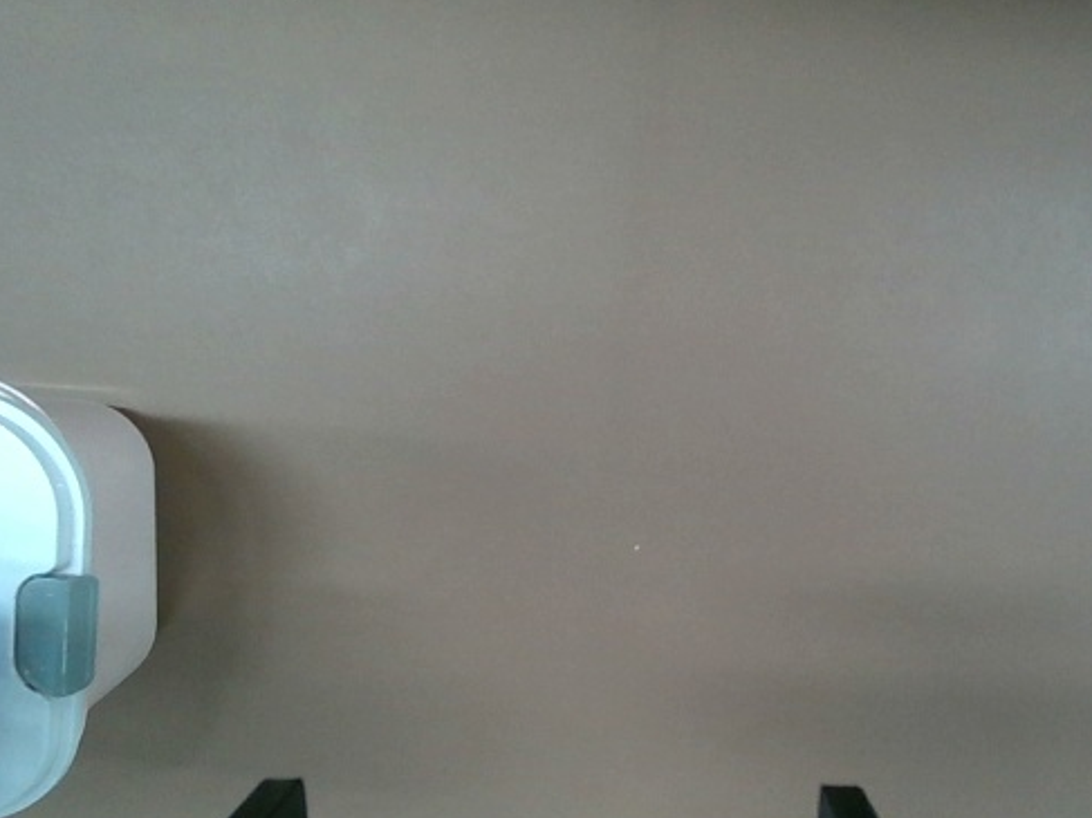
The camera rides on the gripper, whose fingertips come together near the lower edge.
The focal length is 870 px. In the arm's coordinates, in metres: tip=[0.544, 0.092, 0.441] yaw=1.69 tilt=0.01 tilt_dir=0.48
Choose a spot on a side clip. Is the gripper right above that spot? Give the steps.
Side clip: pixel (57, 633)
Spot straight below the gripper: (605, 500)
Gap right in the image ≈ -0.283 m
Gap up in the image ≈ -0.045 m
Image right, in the arm's axes = (cos(yaw), sin(yaw)) = (cos(1.69), sin(1.69)) = (-0.119, 0.993)
Image up, in the arm's axes = (-sin(yaw), cos(yaw)) = (-0.993, -0.119)
Move = gap right · image right + gap up · image up = -0.283 · (-0.119, 0.993) + (-0.045) · (-0.993, -0.119) = (0.078, -0.276) m
Goal = tip + move = (0.544, 0.092) + (0.078, -0.276) = (0.622, -0.184) m
Distance to move = √(0.078² + (-0.276)²) = 0.287 m
Lined up (within 0.02 m)? 0.287 ≥ 0.02, so no
